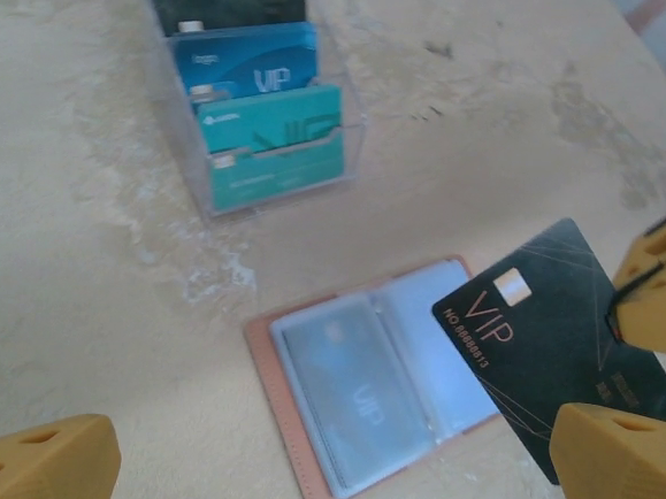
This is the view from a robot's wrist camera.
Q: How far do I need to slide sideways to line up with the black card at (555, 348) in inches? Round it.
A: right: 3
Q: Is the gripper going to be short of the black card at (555, 348) even after moving 1.5 inches in the direction it points? Reply YES or NO.
A: YES
Q: I'd like to know the vertical offset, gripper frame, from my fingers' line to the wallet at (297, 452). Measure in inches. Round it.
A: down: 5
Q: Gripper pointing at the stand at (347, 129) with under 2 inches of offset from its axis? Reply YES or NO.
A: YES
Q: Estimate the distance between the camera and the stand at (347, 129). Measure in inches. Round it. Digits only.
A: 11
Q: What's the along-axis gap between the gripper tips and the wallet at (297, 452) in inches? Round it. Digits only.
A: 4
